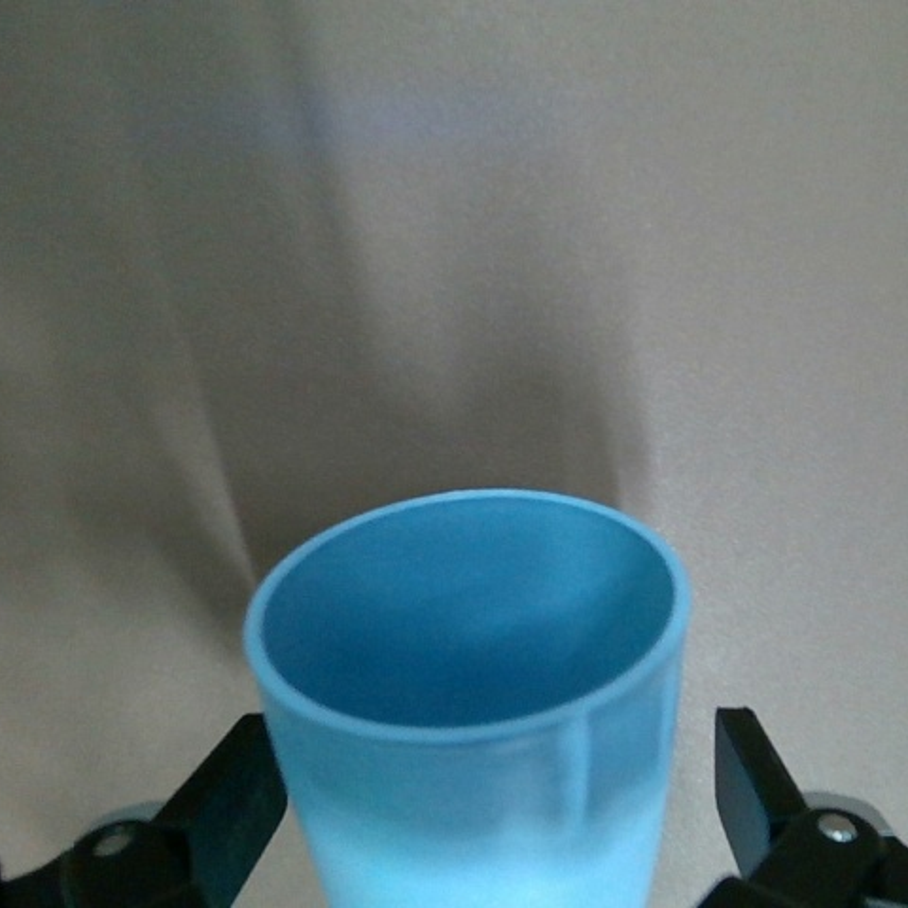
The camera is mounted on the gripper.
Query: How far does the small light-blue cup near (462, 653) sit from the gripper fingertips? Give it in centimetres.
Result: about 1.8 cm
